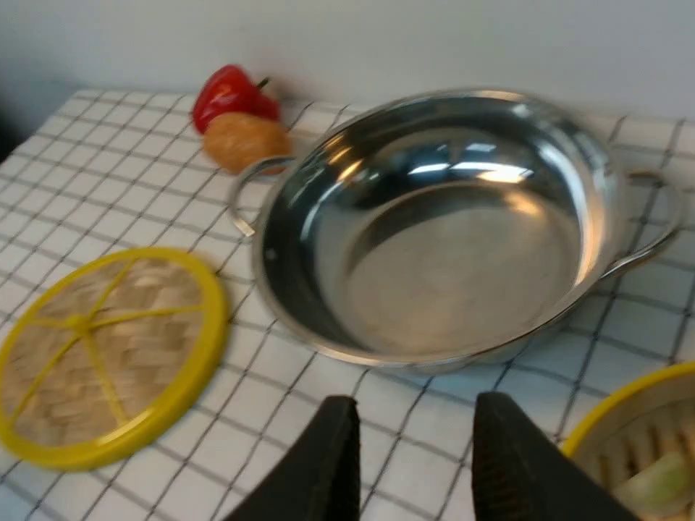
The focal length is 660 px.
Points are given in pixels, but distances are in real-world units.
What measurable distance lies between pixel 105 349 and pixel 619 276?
0.386m

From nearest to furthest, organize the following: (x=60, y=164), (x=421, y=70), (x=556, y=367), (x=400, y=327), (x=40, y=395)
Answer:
(x=556, y=367), (x=400, y=327), (x=40, y=395), (x=421, y=70), (x=60, y=164)

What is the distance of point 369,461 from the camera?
0.412m

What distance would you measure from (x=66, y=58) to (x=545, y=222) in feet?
2.442

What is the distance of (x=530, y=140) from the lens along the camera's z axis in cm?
47.6

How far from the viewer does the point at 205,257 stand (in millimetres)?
597

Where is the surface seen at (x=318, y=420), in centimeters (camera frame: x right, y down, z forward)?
(-0.5, 2.5, 10.4)

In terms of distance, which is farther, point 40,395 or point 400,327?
point 40,395

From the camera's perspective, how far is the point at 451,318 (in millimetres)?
446

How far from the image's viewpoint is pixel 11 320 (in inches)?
24.81

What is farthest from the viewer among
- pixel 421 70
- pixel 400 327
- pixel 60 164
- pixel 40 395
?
pixel 60 164

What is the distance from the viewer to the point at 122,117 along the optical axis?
83.9 centimetres

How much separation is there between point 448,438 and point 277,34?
0.463m

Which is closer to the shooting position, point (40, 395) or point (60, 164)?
point (40, 395)

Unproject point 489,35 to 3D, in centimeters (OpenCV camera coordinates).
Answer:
(12.3, -19.5, 56.7)

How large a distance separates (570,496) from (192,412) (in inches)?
16.96

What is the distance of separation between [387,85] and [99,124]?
15.49 inches

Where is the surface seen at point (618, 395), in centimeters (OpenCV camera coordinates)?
(13.8, 6.9, 32.6)

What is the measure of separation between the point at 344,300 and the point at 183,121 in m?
0.404

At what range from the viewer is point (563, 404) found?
39.3 cm

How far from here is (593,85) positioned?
1.819ft

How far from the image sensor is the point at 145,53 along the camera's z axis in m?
0.829

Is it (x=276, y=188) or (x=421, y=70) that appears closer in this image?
(x=276, y=188)
